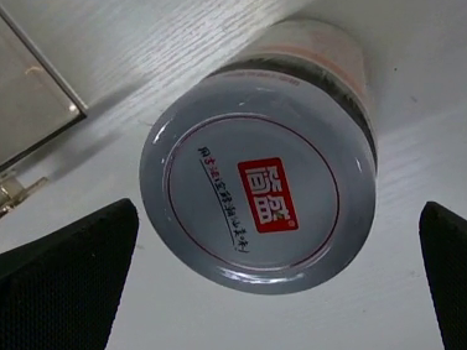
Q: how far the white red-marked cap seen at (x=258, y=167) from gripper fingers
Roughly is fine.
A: It's 0.04 m.
